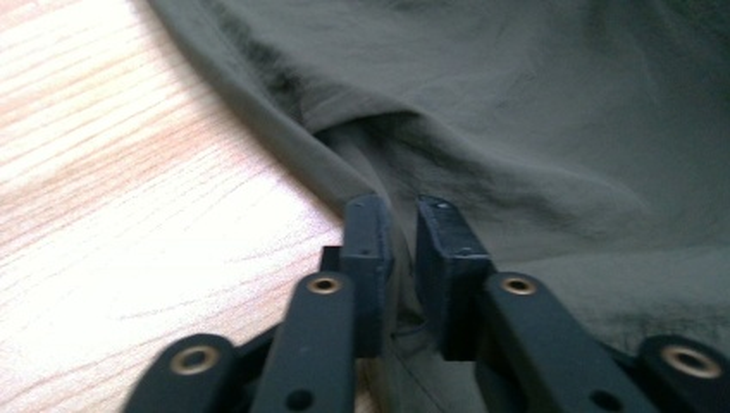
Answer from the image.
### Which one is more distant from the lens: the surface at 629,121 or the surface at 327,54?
It would be the surface at 629,121.

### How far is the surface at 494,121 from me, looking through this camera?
The camera is 13.2 cm from the surface at 494,121.

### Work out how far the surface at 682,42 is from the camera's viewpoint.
It's 16.3 cm away.

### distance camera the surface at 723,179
I'd estimate 14.2 cm.

